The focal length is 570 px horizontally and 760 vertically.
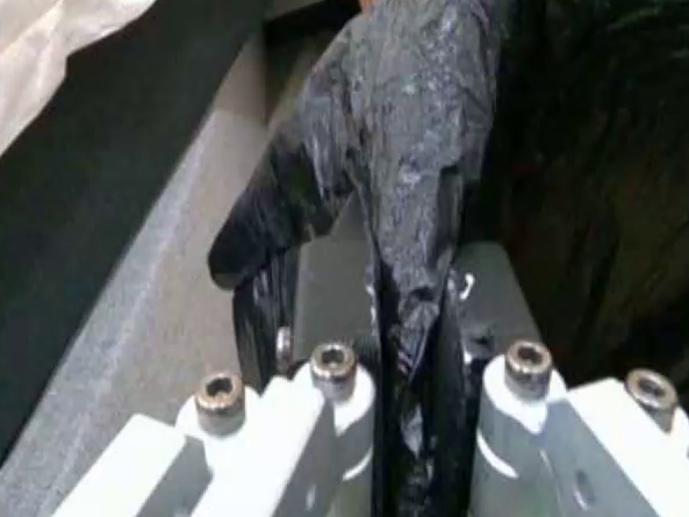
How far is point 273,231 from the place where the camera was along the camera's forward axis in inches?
6.51

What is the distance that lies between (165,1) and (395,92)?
1.446 ft

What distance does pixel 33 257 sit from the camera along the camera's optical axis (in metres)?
0.350

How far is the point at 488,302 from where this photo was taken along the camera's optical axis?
101 mm

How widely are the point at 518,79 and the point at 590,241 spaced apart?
6.9cm

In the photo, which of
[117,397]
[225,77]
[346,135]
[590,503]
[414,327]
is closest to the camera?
[590,503]

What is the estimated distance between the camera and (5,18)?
27.7 cm

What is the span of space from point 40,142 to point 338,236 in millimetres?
311

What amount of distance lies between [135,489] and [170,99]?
1.545 feet

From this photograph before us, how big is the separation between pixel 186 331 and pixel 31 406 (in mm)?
144

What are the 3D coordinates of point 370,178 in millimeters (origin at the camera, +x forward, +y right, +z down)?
(123, 5, -13)

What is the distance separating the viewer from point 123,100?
0.441 meters

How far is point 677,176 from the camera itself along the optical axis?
0.653 ft

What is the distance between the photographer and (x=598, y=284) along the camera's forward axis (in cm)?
21.0

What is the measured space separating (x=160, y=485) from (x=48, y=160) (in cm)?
34.3

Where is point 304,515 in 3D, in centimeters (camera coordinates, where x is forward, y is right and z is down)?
(7.6, -0.5, 2.6)

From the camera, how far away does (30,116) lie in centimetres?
32.1

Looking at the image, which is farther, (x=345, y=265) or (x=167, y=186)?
(x=167, y=186)

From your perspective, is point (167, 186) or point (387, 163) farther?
point (167, 186)

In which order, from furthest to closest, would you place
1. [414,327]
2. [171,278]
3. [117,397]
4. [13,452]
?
[171,278], [117,397], [13,452], [414,327]

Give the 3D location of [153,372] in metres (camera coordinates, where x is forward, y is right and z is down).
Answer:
(0.427, -0.143, 0.064)

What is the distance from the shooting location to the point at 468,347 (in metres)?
0.093

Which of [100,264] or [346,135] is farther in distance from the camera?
[100,264]
